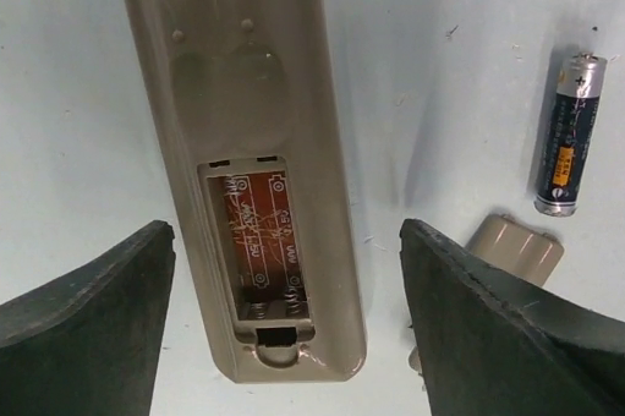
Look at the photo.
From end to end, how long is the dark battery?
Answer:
About 4.3 cm.
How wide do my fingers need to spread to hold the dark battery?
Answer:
The dark battery: about 1.0 cm.
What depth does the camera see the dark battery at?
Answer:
12.9 cm, roughly.
